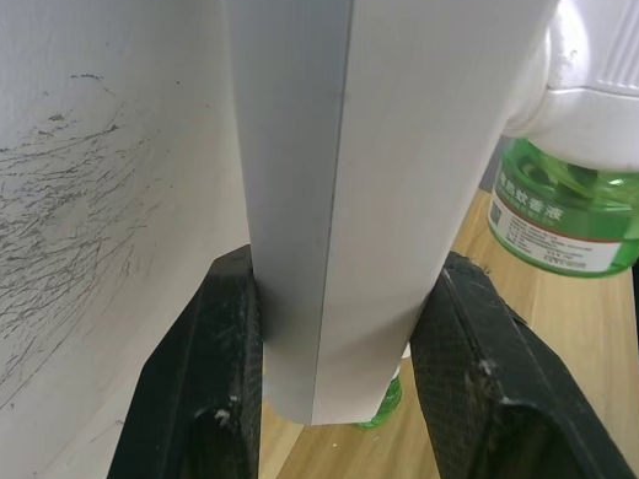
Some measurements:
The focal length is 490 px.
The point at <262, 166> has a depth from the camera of 0.058 m.
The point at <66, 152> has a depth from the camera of 0.079 m.
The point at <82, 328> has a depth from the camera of 0.109 m.
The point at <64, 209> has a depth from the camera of 0.085 m.
